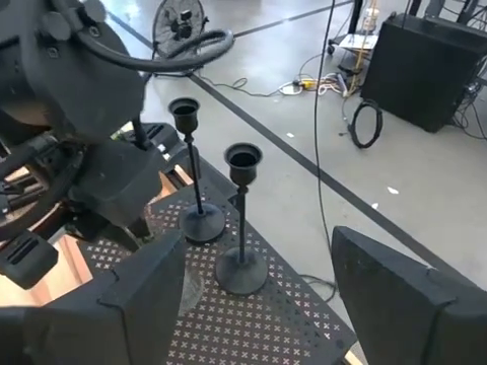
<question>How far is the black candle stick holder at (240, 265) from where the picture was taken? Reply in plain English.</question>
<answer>In camera coordinates, the black candle stick holder at (240, 265) has a depth of 421 millimeters.</answer>
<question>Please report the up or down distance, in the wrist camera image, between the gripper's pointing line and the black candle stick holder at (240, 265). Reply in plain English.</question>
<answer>Viewed through the wrist-mounted camera, the black candle stick holder at (240, 265) is displaced vertically from the gripper's boresight by 188 millimeters down.</answer>
